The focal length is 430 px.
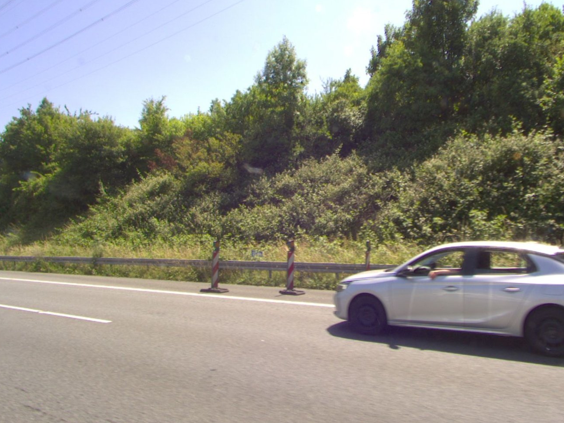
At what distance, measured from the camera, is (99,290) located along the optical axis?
43.9 feet

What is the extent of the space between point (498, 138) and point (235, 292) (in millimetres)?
10902

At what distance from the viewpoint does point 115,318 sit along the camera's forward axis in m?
8.42

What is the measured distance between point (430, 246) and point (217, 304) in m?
8.20

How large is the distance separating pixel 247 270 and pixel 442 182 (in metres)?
8.20

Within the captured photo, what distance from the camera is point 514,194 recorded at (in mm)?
14820

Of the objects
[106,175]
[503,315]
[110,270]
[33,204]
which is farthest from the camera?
[33,204]

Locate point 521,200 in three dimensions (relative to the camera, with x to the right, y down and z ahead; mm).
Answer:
(8232, -357, 14503)

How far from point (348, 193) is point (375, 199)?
174 centimetres

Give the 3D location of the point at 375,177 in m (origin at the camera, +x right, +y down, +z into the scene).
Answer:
(4.20, -1.44, 19.10)

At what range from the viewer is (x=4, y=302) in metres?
10.8

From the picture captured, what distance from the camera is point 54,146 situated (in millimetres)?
39959

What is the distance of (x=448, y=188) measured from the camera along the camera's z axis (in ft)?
51.5

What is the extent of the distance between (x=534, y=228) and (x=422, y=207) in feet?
12.4

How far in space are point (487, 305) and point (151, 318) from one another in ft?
19.8

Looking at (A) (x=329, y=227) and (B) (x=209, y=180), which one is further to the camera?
(B) (x=209, y=180)

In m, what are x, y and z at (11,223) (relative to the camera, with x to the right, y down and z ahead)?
(-23.42, 1.00, 37.80)

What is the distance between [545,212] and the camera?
13.8 metres

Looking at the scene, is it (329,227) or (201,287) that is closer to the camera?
(201,287)

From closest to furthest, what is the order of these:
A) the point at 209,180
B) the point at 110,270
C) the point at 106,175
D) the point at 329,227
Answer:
1. the point at 329,227
2. the point at 110,270
3. the point at 209,180
4. the point at 106,175

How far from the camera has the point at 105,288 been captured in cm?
1387

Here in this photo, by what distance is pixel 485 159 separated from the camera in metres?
16.3
